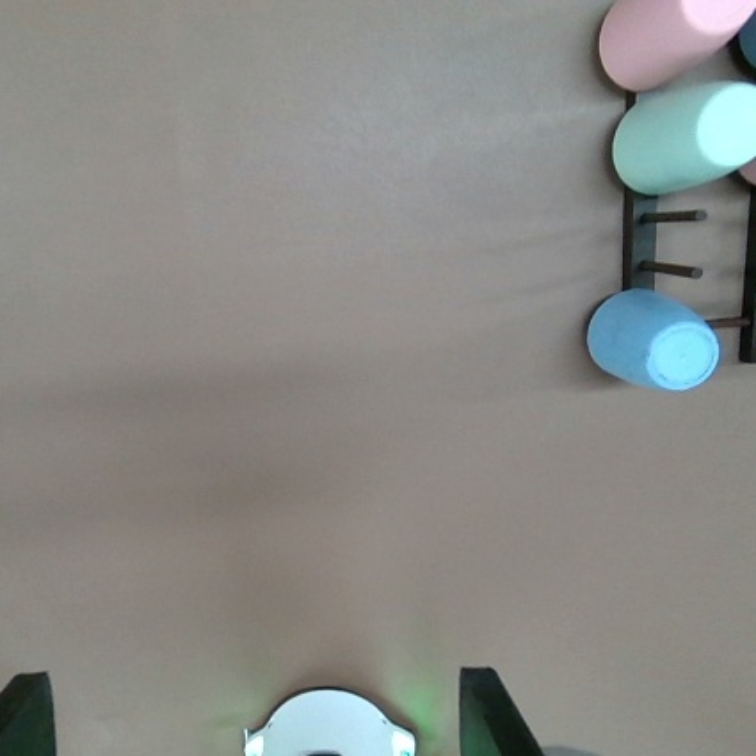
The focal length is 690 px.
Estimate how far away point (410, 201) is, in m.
0.598
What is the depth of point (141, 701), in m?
0.763
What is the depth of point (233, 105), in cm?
58.4
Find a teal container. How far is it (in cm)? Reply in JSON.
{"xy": [683, 137], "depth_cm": 46.6}
